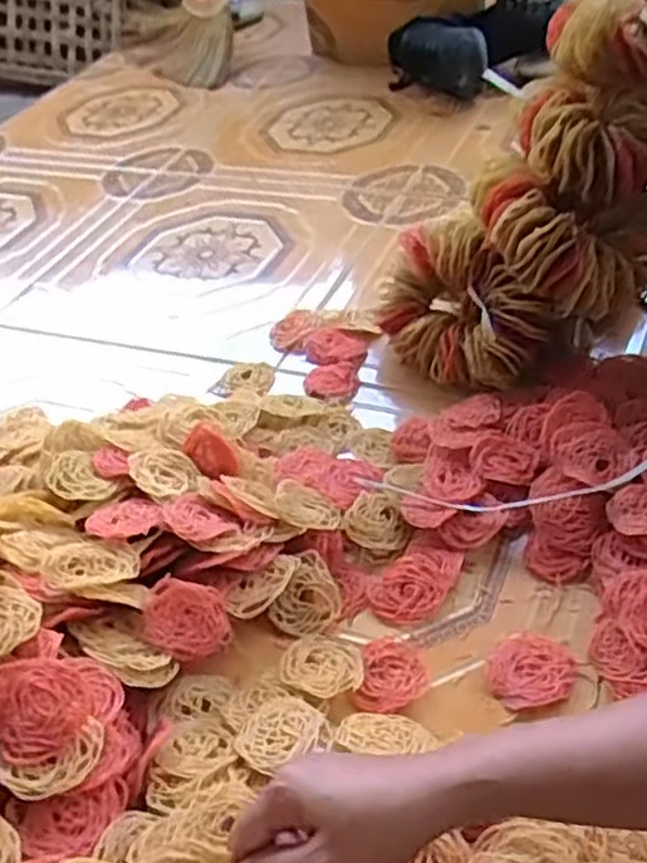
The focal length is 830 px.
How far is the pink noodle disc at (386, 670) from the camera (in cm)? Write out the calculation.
Endpoints: (356, 688), (428, 688)
Real span ≈ 5.2 cm
Span in pixels = 428 - 356 = 72 px
Depth = focal length · real span / span in pixels = 830 · 5.2 / 72 = 59.9 cm
